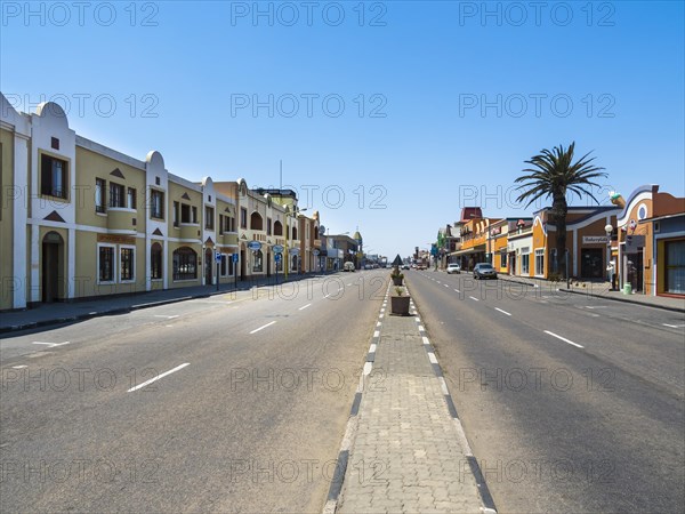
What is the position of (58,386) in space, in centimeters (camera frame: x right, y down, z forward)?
(-459, 210, 789)

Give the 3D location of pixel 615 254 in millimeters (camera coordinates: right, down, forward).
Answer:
(19234, -201, 34281)

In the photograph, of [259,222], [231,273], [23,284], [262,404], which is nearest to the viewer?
[262,404]

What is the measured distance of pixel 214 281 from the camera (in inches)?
1615

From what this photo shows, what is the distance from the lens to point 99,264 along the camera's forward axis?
2477 cm

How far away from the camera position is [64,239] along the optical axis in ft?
72.5

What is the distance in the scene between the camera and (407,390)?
729 cm

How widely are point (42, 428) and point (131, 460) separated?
1.78 metres

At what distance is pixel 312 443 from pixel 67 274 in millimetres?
20852

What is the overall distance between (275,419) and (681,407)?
5.67m

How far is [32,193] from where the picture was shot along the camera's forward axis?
1995cm

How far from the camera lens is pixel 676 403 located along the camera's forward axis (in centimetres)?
704

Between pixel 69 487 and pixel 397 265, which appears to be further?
pixel 397 265

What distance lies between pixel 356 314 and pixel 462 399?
12.1m

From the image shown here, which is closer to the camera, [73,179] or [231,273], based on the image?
[73,179]

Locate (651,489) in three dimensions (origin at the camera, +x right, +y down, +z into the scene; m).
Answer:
(2.79, 2.10, 4.41)

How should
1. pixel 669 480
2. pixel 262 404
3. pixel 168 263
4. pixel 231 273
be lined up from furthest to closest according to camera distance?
pixel 231 273 > pixel 168 263 > pixel 262 404 > pixel 669 480

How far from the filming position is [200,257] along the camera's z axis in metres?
37.7

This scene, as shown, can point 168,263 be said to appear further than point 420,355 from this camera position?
Yes

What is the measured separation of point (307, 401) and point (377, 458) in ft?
8.01

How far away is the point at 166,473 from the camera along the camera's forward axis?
4605mm

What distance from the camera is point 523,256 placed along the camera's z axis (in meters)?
57.9

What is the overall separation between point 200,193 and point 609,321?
29.8m
